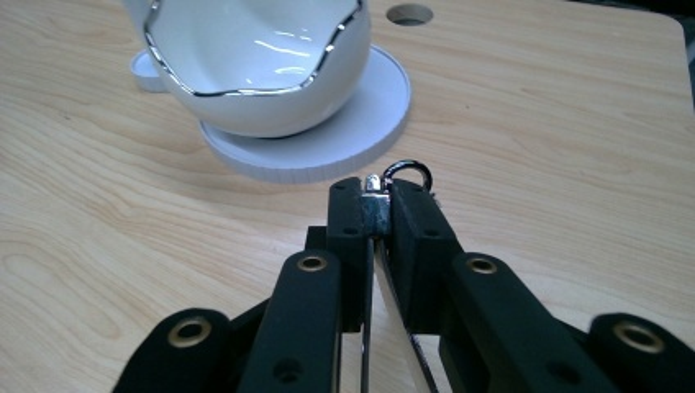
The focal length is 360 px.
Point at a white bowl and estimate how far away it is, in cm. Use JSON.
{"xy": [261, 59], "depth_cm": 27.7}
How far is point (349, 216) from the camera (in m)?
0.088
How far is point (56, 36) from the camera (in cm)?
39.0
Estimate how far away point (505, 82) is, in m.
0.299
